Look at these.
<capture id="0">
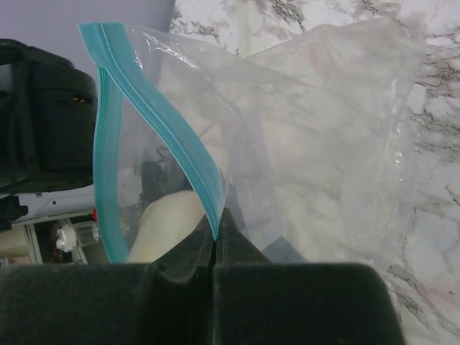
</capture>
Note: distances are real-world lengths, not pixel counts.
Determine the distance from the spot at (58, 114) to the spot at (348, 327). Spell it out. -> Nineteen centimetres.
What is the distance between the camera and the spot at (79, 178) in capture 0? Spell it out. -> Eighteen centimetres.
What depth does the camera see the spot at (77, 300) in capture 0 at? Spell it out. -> Three centimetres.
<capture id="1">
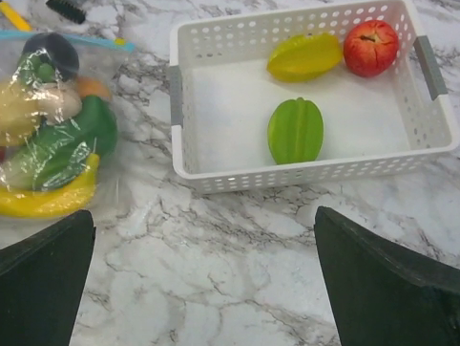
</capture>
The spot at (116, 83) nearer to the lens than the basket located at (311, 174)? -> No.
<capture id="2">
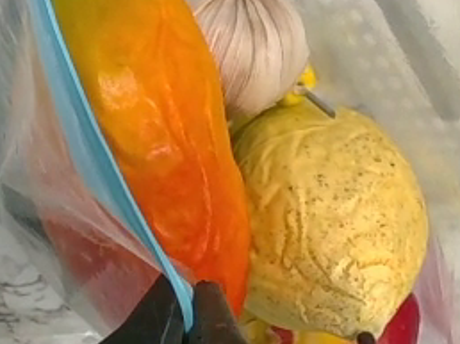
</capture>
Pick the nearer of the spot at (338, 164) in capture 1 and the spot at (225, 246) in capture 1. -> The spot at (338, 164) in capture 1.
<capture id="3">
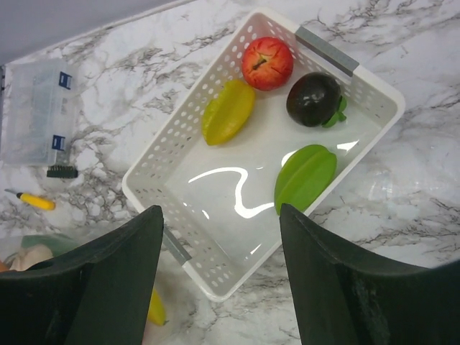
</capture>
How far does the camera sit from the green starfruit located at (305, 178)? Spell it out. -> Thirty-three centimetres.
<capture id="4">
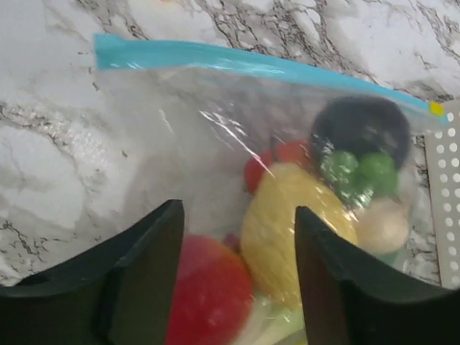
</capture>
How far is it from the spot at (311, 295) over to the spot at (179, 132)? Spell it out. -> Twenty-two centimetres.
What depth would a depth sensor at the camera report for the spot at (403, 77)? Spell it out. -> Thirty-eight centimetres.
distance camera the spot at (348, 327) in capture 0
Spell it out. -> Three centimetres.
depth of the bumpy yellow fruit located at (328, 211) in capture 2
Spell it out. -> Twenty centimetres.
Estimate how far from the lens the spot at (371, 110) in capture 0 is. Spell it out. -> Thirty-four centimetres.
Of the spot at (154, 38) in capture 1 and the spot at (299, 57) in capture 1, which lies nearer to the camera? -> The spot at (299, 57) in capture 1.
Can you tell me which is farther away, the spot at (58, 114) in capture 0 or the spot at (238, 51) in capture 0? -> The spot at (238, 51) in capture 0.
